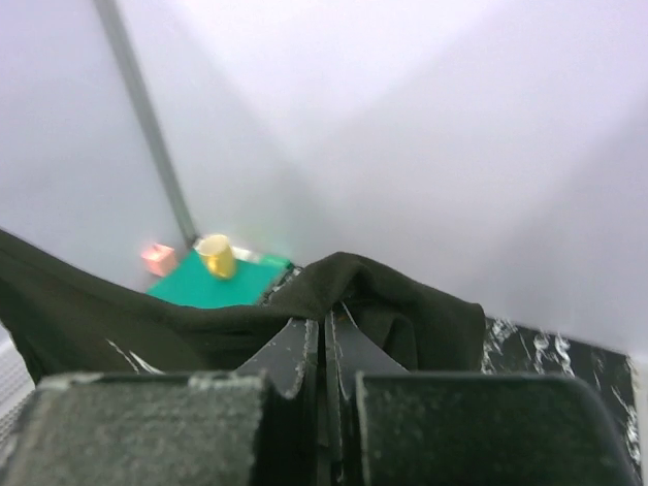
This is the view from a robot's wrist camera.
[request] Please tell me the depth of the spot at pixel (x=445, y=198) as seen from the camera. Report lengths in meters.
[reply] 0.78 m
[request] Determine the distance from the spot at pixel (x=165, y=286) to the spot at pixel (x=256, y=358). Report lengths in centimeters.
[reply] 109 cm
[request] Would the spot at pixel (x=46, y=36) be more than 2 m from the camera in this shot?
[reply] no
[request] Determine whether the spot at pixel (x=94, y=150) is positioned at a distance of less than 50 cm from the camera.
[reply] no
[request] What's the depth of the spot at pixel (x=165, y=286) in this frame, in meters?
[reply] 1.09 m
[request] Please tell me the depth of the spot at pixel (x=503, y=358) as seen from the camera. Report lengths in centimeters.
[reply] 81 cm
